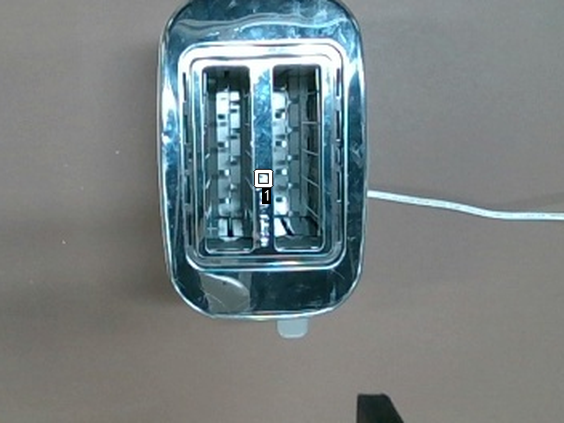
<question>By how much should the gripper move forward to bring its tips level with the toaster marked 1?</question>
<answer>Roughly 31.0 cm</answer>
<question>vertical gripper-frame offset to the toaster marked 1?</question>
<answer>Up by 2.7 cm</answer>
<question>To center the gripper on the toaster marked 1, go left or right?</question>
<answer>Right</answer>
